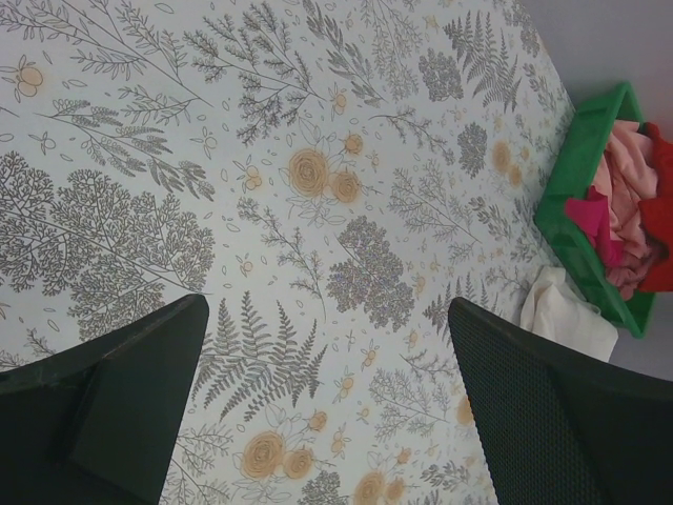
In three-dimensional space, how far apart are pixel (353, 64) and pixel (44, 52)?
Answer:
23.0cm
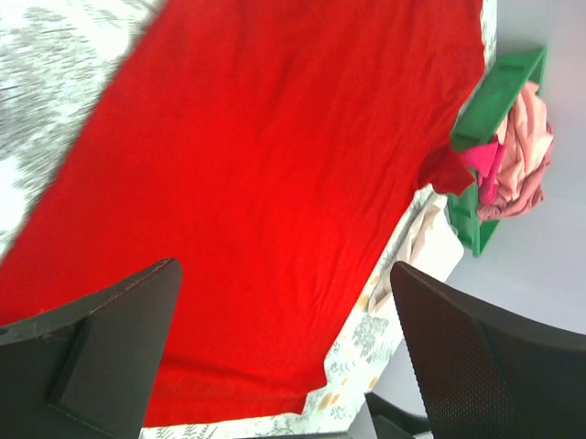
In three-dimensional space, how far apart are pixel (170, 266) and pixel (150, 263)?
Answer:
13.2cm
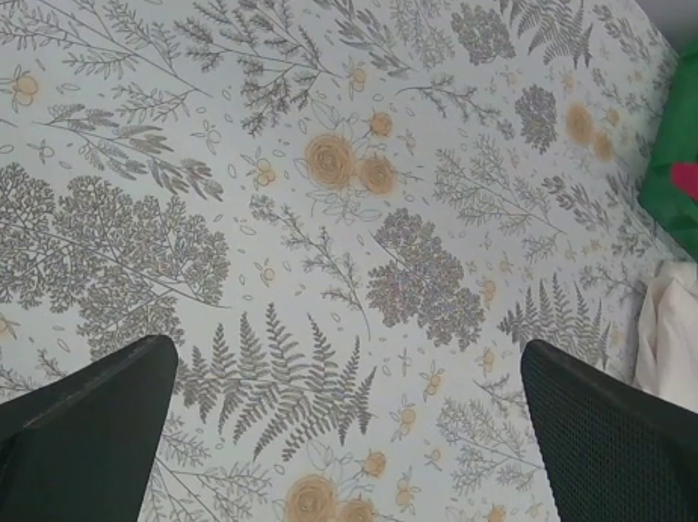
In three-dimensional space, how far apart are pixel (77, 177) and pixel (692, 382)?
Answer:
58.4cm
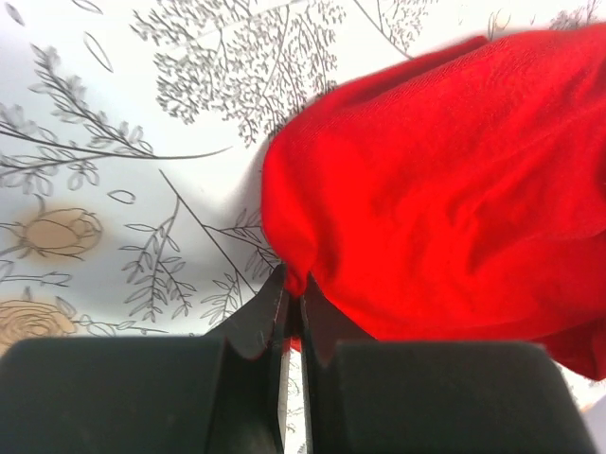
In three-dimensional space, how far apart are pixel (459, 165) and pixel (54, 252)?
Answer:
14.3cm
